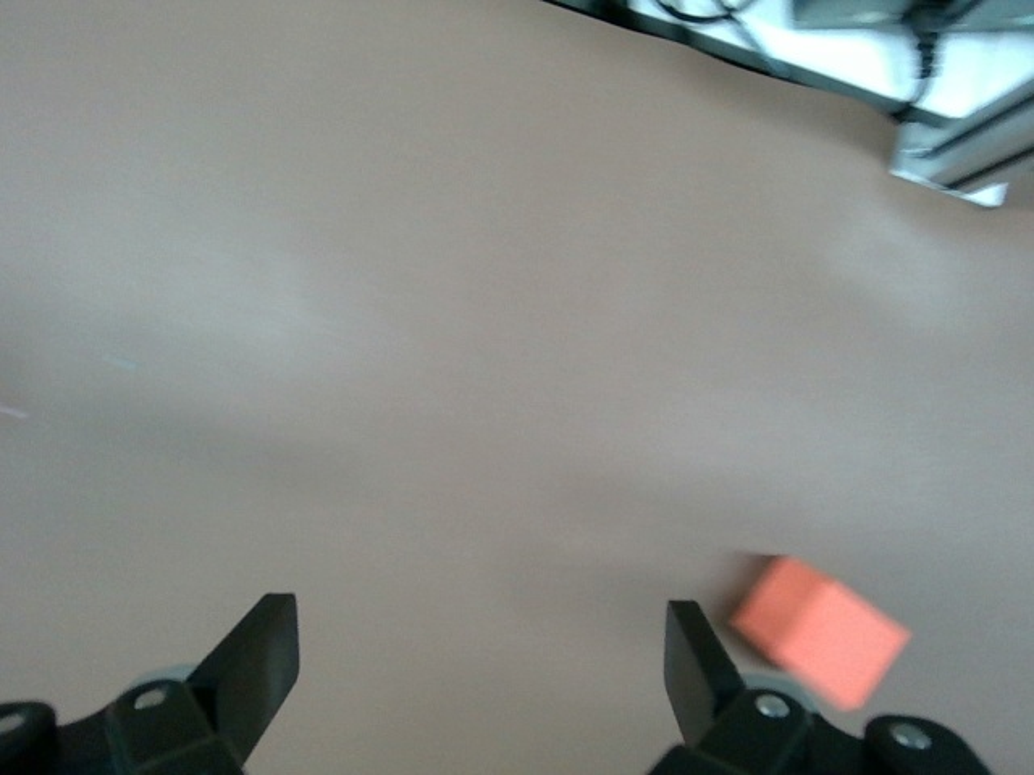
The estimated depth of the orange cube at pixel (818, 632) from the camera is 0.388 m.
To fit around the orange cube at pixel (818, 632), the fingers should spread 0.065 m.
